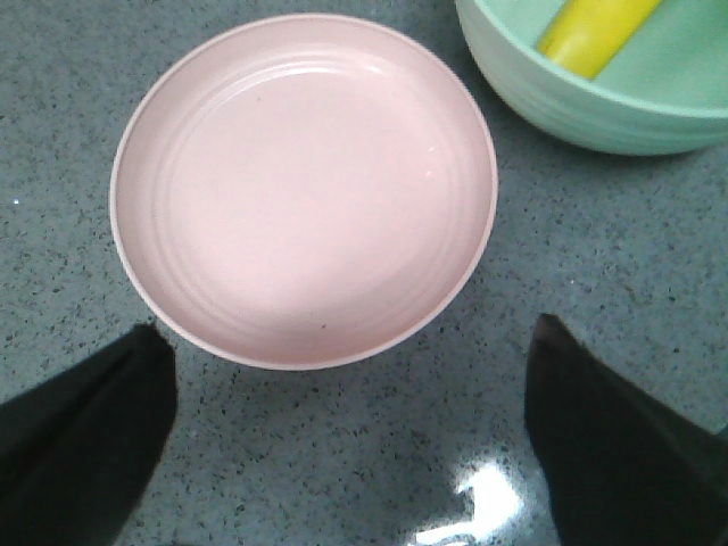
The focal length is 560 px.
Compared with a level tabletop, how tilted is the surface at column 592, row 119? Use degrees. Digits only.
78
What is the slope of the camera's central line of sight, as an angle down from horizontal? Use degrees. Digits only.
72
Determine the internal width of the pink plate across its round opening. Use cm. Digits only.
19.0
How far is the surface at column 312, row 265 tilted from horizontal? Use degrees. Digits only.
1
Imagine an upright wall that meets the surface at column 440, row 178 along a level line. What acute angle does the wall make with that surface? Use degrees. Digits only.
65
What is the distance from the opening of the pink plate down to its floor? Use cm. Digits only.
2.3
